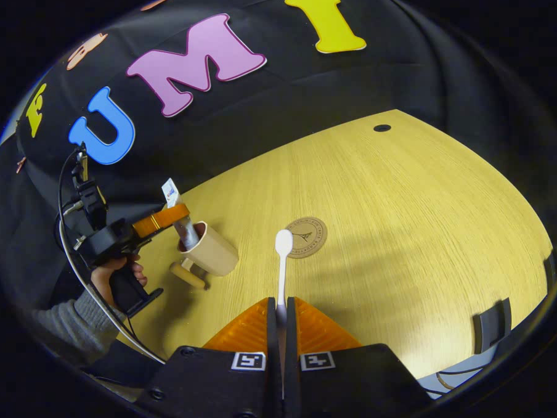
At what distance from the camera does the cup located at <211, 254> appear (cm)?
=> 32.1cm.
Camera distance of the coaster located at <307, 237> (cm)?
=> 33.2cm.
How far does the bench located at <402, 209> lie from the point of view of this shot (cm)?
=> 27.5cm.
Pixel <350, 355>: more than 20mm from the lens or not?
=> Yes.
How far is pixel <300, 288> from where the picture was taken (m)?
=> 0.265m.
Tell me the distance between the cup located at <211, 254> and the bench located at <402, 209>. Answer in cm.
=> 33.0cm.
